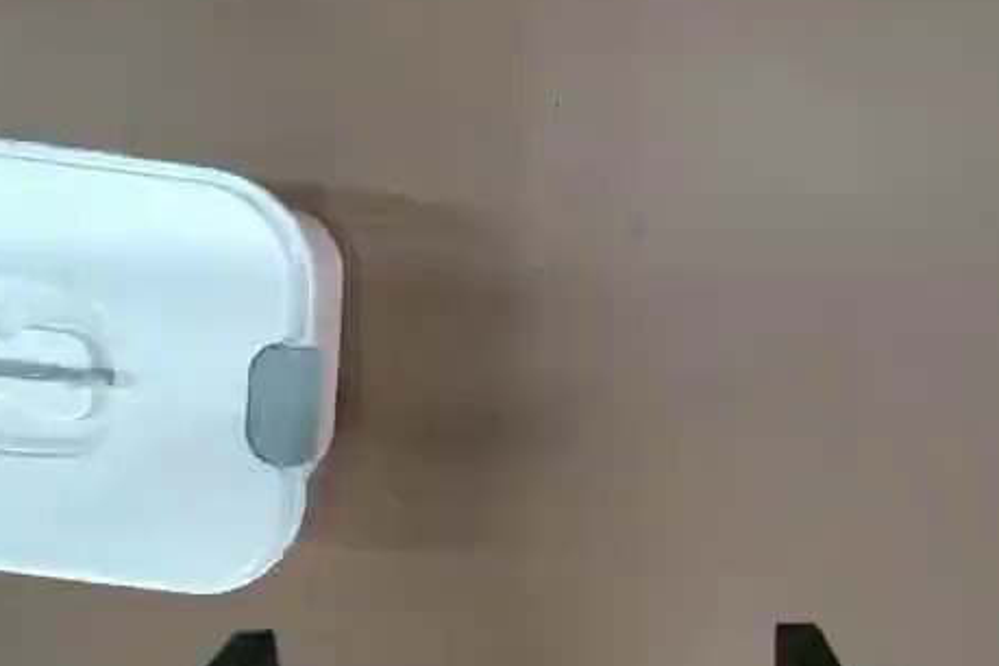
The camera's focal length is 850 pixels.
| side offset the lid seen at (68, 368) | 27 cm to the left |
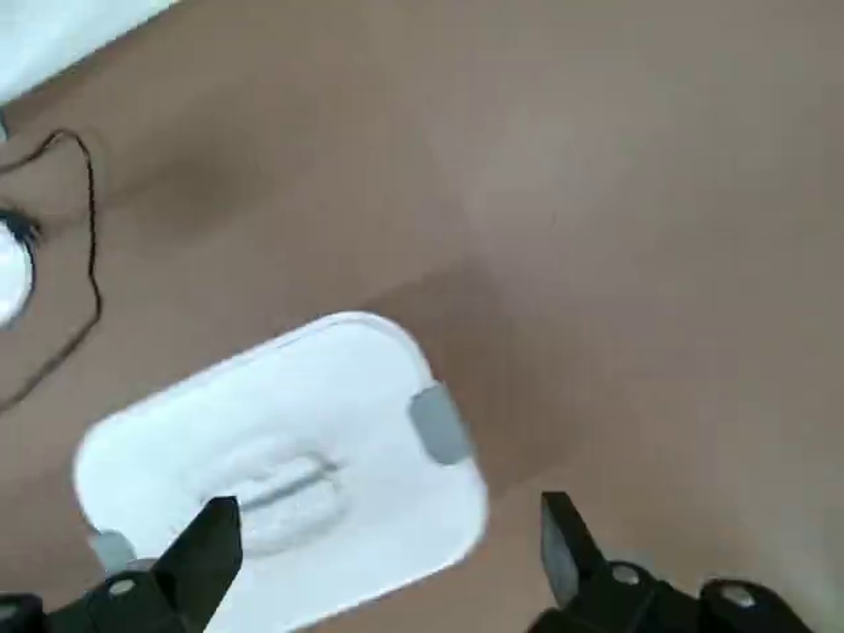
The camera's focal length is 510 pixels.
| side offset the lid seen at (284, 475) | 11 cm to the left |
